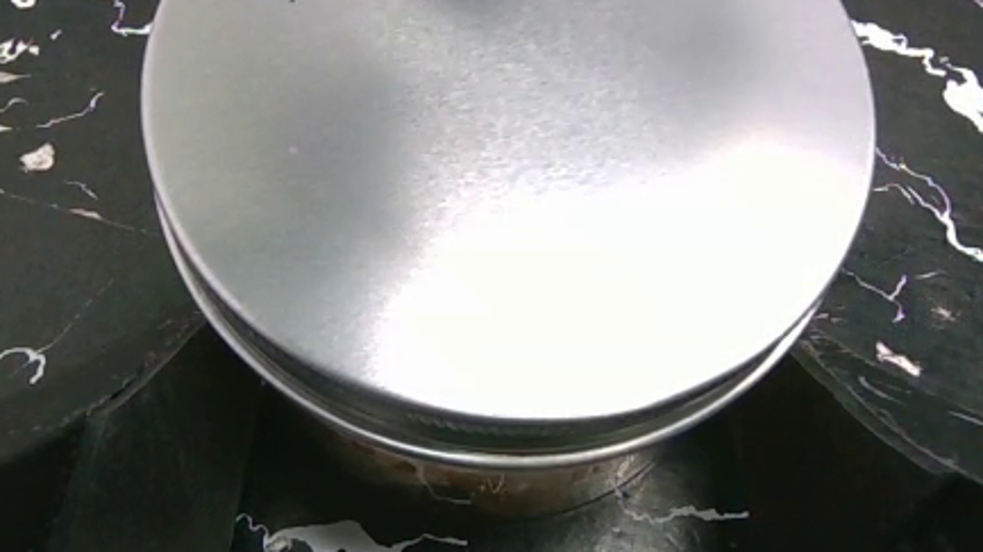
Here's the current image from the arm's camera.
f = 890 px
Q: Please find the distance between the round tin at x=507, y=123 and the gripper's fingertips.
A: about 61 millimetres
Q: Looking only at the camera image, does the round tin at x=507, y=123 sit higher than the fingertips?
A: yes
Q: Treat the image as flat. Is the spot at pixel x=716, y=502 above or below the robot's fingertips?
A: below
